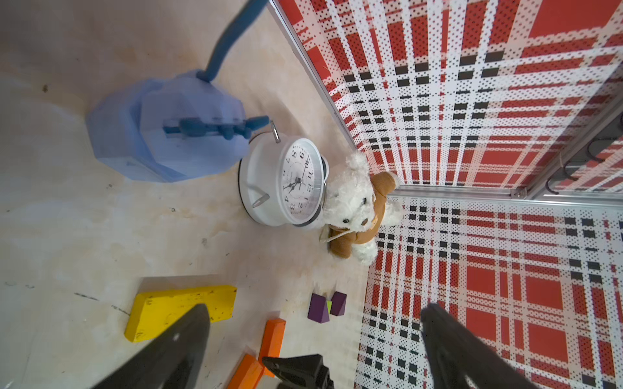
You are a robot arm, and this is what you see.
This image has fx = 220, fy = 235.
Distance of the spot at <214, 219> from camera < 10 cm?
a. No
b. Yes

a. No

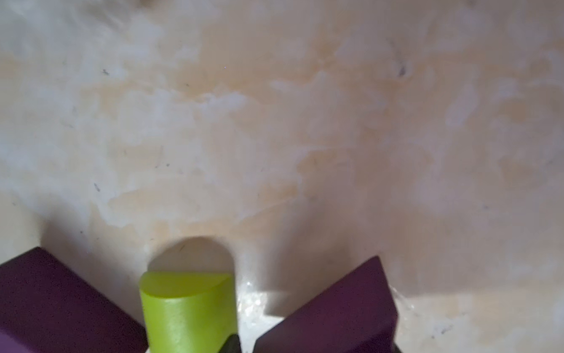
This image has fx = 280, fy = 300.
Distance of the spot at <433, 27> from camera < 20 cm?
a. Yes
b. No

a. Yes

